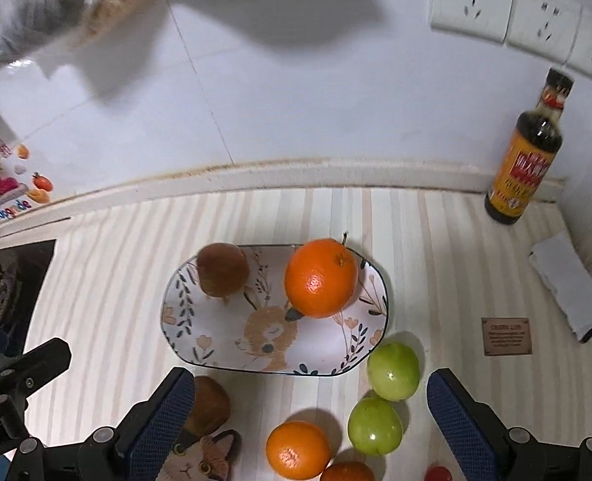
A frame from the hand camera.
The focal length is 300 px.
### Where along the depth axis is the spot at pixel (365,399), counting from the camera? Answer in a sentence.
The camera sees the spot at pixel (365,399) at a depth of 10.5 in.

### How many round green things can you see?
Two

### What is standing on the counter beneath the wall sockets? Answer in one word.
Bottle

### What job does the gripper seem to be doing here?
It seems to be moving fruit onto or off a plate.

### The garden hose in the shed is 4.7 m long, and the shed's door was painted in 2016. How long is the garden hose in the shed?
4.7 m

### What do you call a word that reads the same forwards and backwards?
A palindrome

